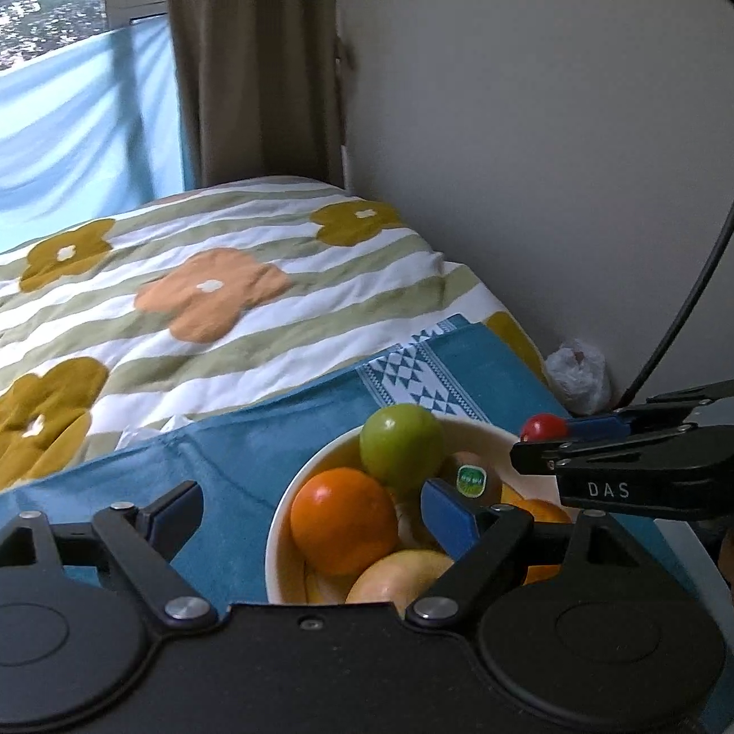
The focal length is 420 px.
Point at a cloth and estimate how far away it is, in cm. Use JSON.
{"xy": [257, 87], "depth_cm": 104.6}
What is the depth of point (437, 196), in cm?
97.7
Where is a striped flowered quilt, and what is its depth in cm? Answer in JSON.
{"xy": [100, 335], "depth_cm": 67.2}
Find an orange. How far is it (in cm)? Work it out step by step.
Pixel: (342, 513)
Endpoints: (299, 549), (387, 491)
Size in the image = sqrt((387 - 299)**2 + (549 - 491)**2) = 105 px
Actual size ~ 5.7 cm
Depth = focal length * actual size / size in the image = 420 * 5.7 / 105 = 22.8 cm
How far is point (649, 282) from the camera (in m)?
0.551
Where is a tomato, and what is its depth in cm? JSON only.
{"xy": [546, 427], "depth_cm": 20.6}
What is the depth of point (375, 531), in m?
0.210
